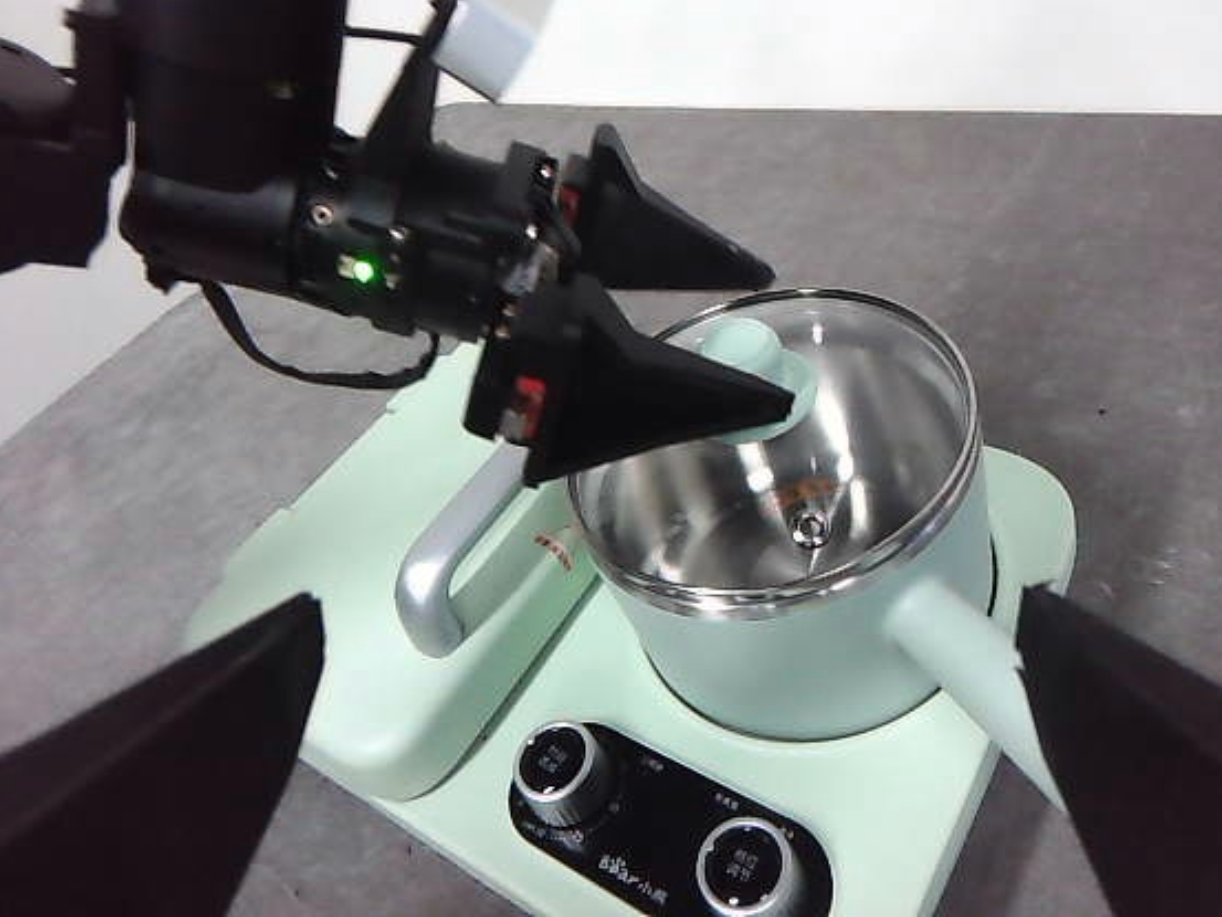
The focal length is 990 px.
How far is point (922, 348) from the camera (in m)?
0.38
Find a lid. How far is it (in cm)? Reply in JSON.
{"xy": [889, 420], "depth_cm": 38.1}
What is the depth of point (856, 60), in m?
0.80
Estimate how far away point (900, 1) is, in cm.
75.0
